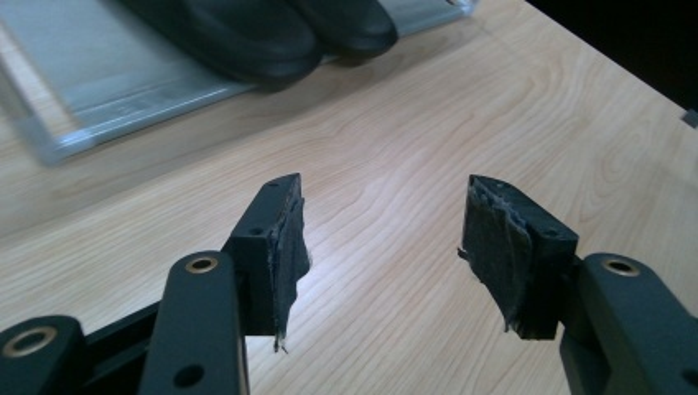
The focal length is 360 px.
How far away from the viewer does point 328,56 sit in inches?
12.27

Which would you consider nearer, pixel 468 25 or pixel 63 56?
pixel 63 56

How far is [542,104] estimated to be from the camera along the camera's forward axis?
382mm

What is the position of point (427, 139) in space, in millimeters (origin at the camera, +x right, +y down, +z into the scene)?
(64, -48, 295)

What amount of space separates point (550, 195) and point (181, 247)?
11.13 inches

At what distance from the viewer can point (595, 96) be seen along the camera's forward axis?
0.429m

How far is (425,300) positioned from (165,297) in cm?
17.3

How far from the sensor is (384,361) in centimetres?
18.5

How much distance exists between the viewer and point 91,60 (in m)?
0.237

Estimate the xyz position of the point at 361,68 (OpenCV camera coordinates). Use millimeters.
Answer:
(11, -118, 326)

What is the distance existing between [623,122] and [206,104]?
0.449 metres

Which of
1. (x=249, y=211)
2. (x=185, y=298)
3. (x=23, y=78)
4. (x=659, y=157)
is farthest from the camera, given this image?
(x=659, y=157)

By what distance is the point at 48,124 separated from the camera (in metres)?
0.201

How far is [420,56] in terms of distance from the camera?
367 millimetres

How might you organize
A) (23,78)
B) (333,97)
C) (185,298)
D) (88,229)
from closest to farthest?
1. (185,298)
2. (88,229)
3. (23,78)
4. (333,97)

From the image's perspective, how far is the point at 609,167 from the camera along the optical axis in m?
0.350

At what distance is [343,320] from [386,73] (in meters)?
0.233

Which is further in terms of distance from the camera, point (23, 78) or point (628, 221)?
point (628, 221)

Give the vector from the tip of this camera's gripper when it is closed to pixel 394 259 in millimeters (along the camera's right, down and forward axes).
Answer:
(18, 31, 108)

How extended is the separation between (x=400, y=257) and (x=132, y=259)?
0.148 meters

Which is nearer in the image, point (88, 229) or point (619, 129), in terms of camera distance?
point (88, 229)

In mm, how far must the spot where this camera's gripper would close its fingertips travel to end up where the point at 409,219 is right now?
133

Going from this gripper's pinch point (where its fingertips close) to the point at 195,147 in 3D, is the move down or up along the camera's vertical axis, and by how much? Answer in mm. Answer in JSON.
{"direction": "up", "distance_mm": 40}

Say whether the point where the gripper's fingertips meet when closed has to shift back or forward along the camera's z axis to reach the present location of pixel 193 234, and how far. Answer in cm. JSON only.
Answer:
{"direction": "forward", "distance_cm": 8.1}

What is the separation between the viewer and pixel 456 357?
0.646 feet

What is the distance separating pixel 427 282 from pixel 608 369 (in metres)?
0.157

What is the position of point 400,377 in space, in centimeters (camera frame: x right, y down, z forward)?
(2.6, 9.2, 18.2)
